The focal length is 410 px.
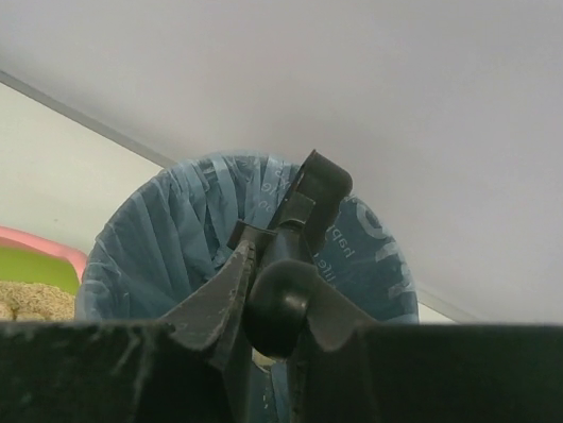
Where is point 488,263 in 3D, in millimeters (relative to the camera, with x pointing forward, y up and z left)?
(561, -69, -278)

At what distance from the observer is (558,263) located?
0.511 m

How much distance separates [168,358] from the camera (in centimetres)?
4.1

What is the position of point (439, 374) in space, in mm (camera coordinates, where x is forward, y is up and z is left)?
(32, -13, -12)

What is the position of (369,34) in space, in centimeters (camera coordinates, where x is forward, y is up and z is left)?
(42.7, 18.5, -9.1)

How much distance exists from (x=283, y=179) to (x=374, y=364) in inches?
13.57

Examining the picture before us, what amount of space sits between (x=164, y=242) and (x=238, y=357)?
0.294m

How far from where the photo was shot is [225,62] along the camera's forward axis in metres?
0.531

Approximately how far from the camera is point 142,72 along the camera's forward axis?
61.0cm

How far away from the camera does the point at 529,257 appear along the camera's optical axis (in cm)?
52.4

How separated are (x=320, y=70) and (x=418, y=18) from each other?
0.404 feet

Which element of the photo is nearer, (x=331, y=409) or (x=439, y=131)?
(x=331, y=409)

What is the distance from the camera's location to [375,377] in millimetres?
35

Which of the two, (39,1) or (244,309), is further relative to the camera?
(39,1)

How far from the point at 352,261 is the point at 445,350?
1.124 ft

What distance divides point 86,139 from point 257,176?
18.58 inches

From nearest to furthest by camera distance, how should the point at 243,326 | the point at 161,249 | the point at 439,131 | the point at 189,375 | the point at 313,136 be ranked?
the point at 189,375, the point at 243,326, the point at 161,249, the point at 439,131, the point at 313,136

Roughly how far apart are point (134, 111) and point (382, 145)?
416 millimetres

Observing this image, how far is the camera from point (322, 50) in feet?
1.514

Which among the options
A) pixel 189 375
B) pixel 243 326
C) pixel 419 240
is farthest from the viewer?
pixel 419 240

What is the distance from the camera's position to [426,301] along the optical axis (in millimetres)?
646

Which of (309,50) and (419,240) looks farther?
(419,240)

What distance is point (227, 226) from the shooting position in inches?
15.75
